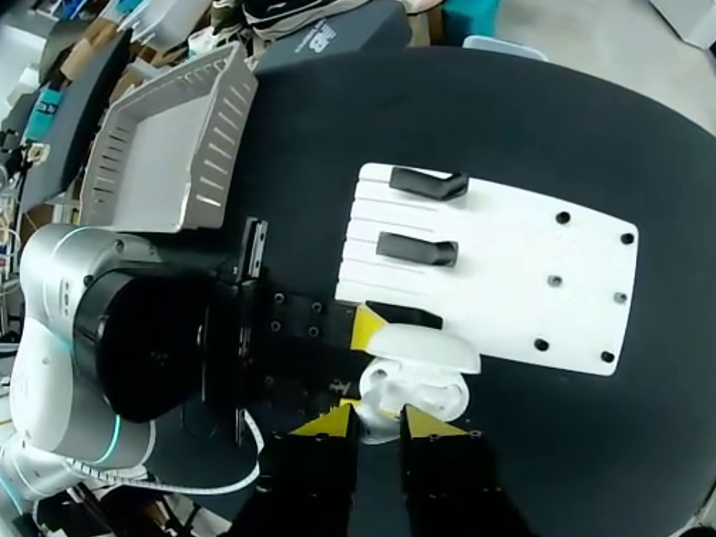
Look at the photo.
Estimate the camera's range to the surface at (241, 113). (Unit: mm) About 329 millimetres from the camera.
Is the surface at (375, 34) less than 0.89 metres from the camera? Yes.
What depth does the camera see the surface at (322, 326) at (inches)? 5.5 inches or so.
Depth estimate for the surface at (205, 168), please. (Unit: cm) I'd estimate 28.8 centimetres.
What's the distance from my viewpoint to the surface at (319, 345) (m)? Roughly 0.146 metres from the viewpoint.
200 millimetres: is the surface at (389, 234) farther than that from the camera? Yes.
